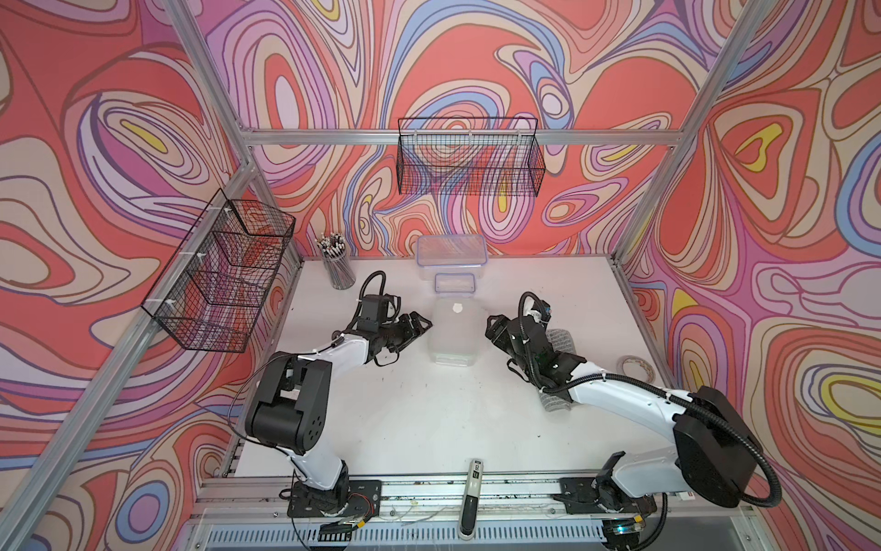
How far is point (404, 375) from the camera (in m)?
0.935
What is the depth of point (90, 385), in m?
0.529
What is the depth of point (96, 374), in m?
0.537
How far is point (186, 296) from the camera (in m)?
0.693
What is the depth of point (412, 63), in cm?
80.5
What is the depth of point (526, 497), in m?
0.761
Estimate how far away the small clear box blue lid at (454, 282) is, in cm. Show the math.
True span ~ 14.0 cm
Edge pixels: (433, 282), (475, 282)
Apparent span = 475 - 433 = 42 px
Focal length ~ 340 px
Distance = focal length * true span / apparent span = 340 * 14.0 / 42 = 113.3 cm
